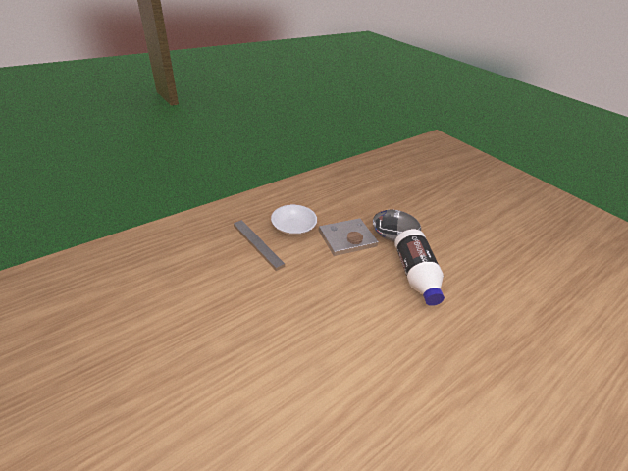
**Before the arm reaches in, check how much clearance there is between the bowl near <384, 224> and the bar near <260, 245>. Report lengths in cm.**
Roughly 19.5 cm

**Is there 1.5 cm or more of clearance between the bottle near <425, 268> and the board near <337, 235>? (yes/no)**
Yes

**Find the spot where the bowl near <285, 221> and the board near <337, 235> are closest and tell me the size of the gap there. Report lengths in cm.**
Roughly 0.9 cm

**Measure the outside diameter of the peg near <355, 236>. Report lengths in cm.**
Roughly 3.1 cm

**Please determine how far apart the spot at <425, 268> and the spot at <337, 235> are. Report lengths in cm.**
Roughly 18.5 cm

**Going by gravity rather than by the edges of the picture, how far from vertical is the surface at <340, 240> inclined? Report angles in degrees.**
Roughly 90°

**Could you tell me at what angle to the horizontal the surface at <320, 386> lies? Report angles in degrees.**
Roughly 0°

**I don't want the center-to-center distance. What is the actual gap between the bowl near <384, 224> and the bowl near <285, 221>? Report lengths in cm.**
Roughly 11.2 cm

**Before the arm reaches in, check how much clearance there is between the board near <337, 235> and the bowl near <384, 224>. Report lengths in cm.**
Roughly 0.9 cm

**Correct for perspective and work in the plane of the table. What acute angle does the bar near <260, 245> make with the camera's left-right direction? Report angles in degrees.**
Roughly 51°

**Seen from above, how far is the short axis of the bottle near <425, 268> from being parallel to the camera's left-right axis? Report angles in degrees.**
Roughly 8°

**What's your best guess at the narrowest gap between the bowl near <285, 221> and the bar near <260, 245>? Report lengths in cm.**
Roughly 3.7 cm

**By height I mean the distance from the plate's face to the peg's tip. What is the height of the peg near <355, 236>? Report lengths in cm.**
Roughly 0.7 cm

